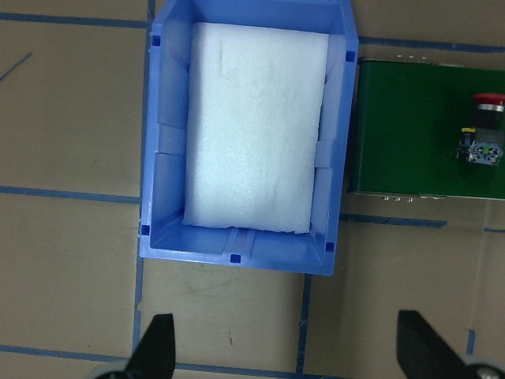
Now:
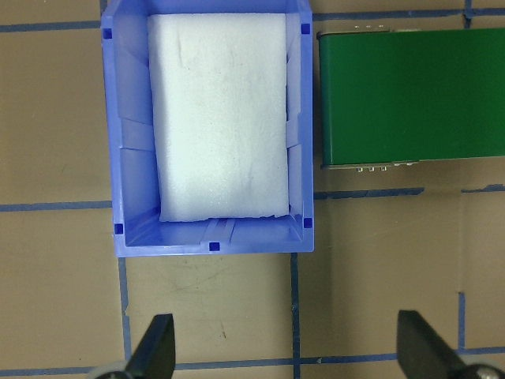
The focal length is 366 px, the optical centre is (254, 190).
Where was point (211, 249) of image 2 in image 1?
[231, 260]
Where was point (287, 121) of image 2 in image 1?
[318, 142]
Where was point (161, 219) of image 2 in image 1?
[183, 222]
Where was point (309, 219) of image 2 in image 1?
[332, 244]
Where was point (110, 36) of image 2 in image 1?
[158, 43]
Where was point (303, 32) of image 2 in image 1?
[347, 59]
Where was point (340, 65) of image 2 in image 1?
[379, 92]
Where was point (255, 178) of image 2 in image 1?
[280, 192]
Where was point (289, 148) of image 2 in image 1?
[317, 167]
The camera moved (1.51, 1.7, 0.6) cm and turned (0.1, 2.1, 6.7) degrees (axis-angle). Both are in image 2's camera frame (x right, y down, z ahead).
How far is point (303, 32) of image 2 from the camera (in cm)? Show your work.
Same point in image 1: (347, 59)
Lens distortion: small
With the camera's turn undone = (347, 59) rotated by (-0.1, -2.1, -6.7) degrees = (317, 52)
Disparity in y = 52 - 32 = 20 px
Pixels from centre = 52 - 190 = -138 px
Depth = (focal length * move down - pixels from centre * move ahead) / disparity = (366 * 1.7 - (-138) * 0.6) / 20 = (622.2 - (-82.8)) / 20 = 705 / 20 = 35.2 cm
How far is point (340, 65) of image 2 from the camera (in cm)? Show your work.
Same point in image 1: (379, 92)
Lens distortion: small
With the camera's turn undone = (379, 92) rotated by (-0.1, -2.1, -6.7) degrees = (352, 81)
Disparity in y = 81 - 65 = 16 px
Pixels from centre = 81 - 190 = -109 px
Depth = (focal length * move down - pixels from centre * move ahead) / disparity = (366 * 1.7 - (-109) * 0.6) / 16 = (622.2 - (-65.4)) / 16 = 687.6 / 16 = 43.0 cm
